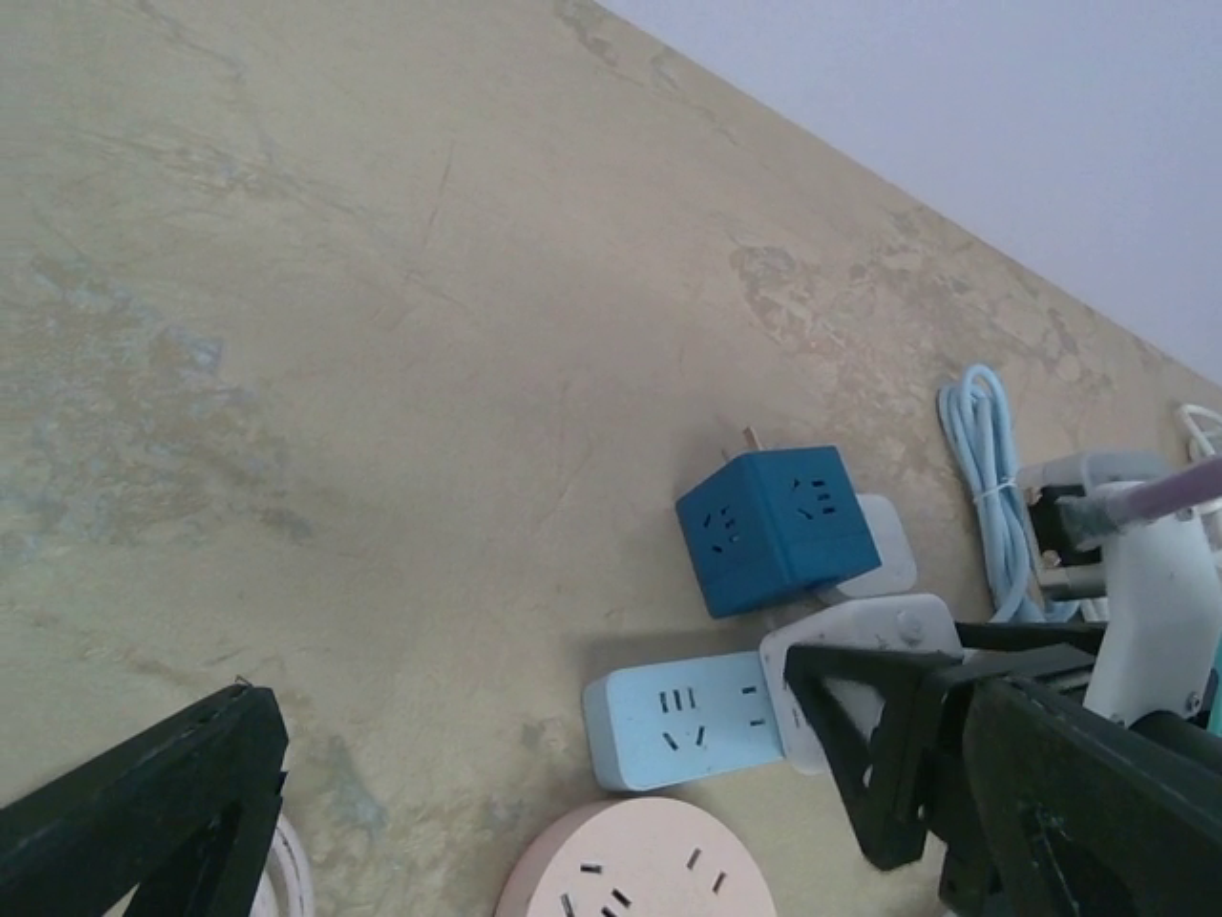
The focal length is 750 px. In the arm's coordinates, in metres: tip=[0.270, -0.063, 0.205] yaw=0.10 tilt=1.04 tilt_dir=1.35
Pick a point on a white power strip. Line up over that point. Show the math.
White power strip: at (898, 621)
Going straight down, the gripper lands at: (354, 822)
Offset right in the picture: about 0.170 m
Offset up in the picture: about 0.066 m
Picture right, in the arm's axes = (cos(yaw), sin(yaw)) = (cos(0.10), sin(0.10)) = (0.995, 0.100)
Picture up, in the arm's axes = (-sin(yaw), cos(yaw)) = (-0.100, 0.995)
Move = offset right * picture right + offset up * picture up = 0.170 * (0.995, 0.100) + 0.066 * (-0.100, 0.995) = (0.163, 0.083) m
New position = tip + move = (0.270, -0.063) + (0.163, 0.083) = (0.433, 0.020) m
Distance to move = sqrt(0.163^2 + 0.083^2) = 0.183 m
Lined up to begin with (within 0.02 m)? 0.183 >= 0.02, so no
